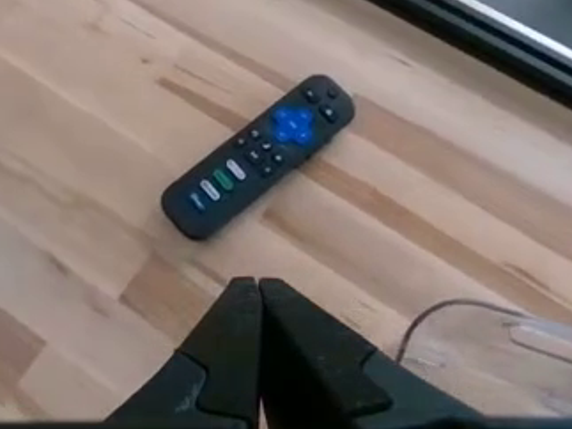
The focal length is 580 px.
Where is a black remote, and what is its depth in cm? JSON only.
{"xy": [278, 140], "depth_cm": 36.3}
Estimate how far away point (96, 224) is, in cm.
37.0
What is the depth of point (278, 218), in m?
0.369
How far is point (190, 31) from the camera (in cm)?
41.3
